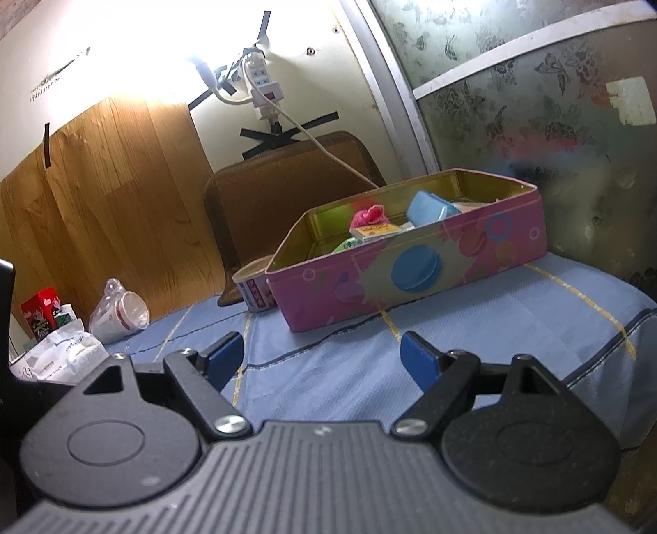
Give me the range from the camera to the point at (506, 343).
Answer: 175 millimetres.
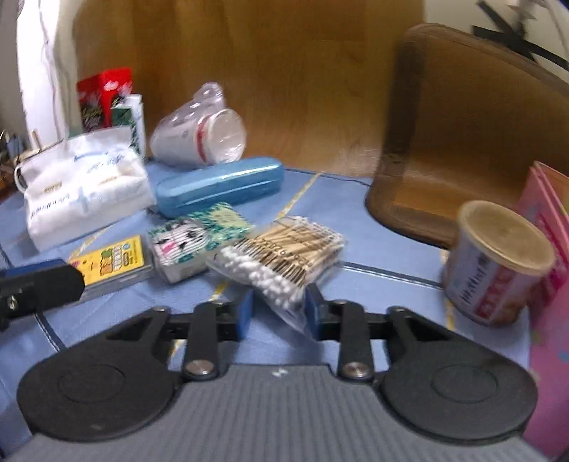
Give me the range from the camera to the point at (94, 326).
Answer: 129 millimetres.
